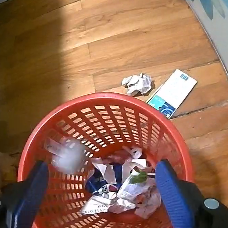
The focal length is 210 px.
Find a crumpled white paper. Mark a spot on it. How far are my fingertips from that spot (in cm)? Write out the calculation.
Where the fingertips would meet: pixel (103, 168), depth ~ 12.9 cm
Crumpled white paper: pixel (137, 82), depth ~ 57.1 cm
Forward = object depth - fingertip depth = 57.1 - 12.9 = 44.2 cm
Right of the fingertips ~ 9.8 cm
Down from the fingertips ~ -11.3 cm
Total distance = sqrt(forward**2 + right**2 + down**2) = sqrt(44.2**2 + 9.8**2 + (-11.3)**2) = 46.7 cm
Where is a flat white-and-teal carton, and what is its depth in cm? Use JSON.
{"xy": [173, 92], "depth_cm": 55.9}
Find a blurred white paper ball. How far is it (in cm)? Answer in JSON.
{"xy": [69, 156], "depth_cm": 42.9}
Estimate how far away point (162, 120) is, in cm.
29.2
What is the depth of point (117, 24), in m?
0.703
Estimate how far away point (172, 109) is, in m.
0.545
